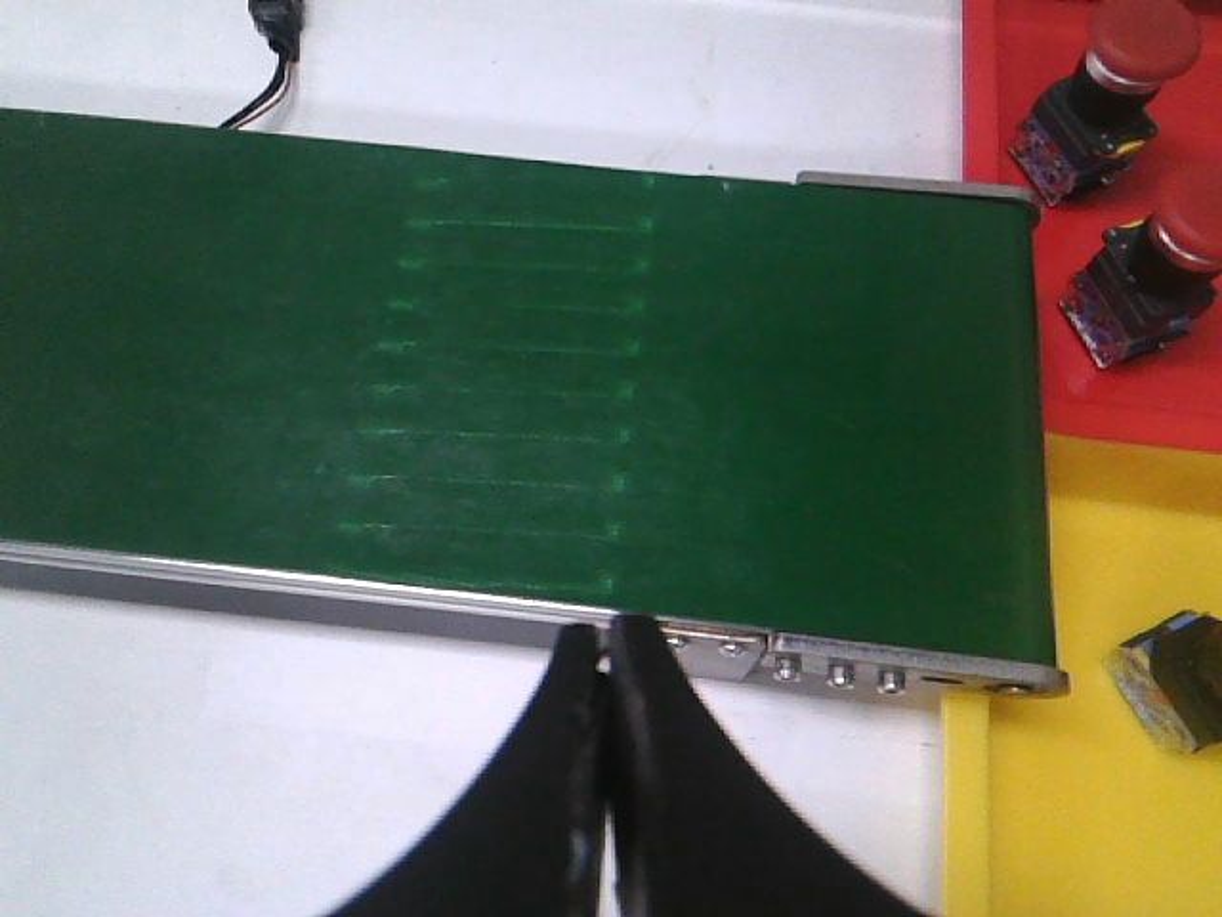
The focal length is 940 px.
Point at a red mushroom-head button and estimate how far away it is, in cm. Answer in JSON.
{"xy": [1148, 39], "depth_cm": 31.9}
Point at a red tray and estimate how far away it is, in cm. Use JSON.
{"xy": [1159, 400], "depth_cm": 34.9}
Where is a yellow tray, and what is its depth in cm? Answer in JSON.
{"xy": [1075, 820], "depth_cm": 29.6}
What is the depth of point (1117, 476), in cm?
32.6
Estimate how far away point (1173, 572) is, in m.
0.326
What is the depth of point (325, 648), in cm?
32.3
